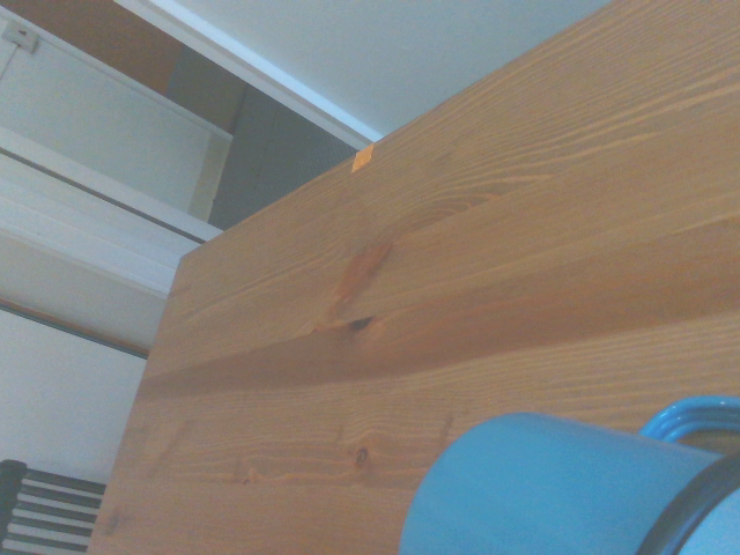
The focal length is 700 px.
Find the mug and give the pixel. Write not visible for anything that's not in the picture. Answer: (556,490)
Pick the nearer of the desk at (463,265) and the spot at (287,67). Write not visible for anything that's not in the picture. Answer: desk at (463,265)
